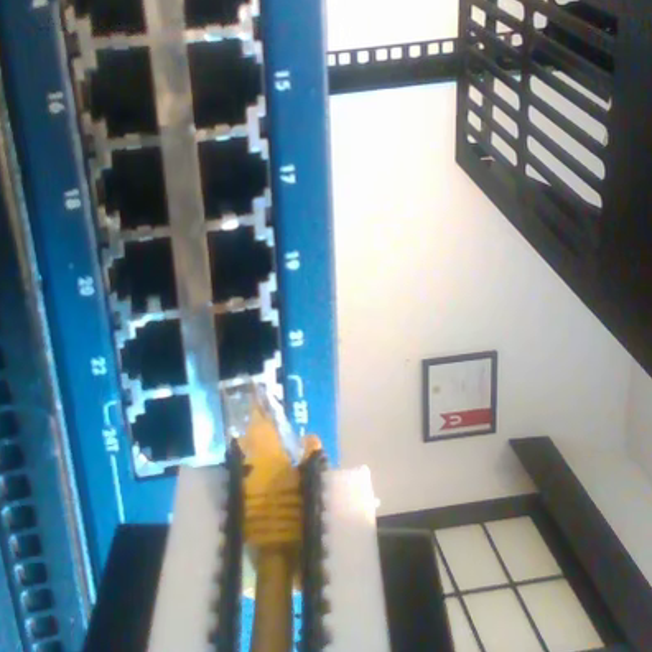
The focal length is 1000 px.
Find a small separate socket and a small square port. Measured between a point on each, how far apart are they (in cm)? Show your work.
Small separate socket: pixel (152, 359), depth ≈ 15.9 cm
Small square port: pixel (226, 76), depth ≈ 14.0 cm
Difference across the image ≈ 4.3 cm
Depth difference = 15.9 - 14.0 = 1.9 cm
Total distance = √(difference across the image² + depth difference²) = √(4.3² + 1.9²) = 4.7 cm
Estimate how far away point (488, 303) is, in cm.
266.4
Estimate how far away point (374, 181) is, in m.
2.494
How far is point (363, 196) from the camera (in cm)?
250.7
